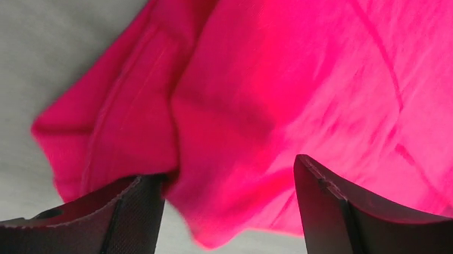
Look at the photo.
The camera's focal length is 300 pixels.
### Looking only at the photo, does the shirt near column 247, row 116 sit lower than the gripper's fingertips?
No.

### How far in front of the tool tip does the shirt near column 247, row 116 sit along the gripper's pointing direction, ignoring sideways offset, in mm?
Around 21mm to go.

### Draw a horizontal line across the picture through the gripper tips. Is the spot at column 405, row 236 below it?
Yes.

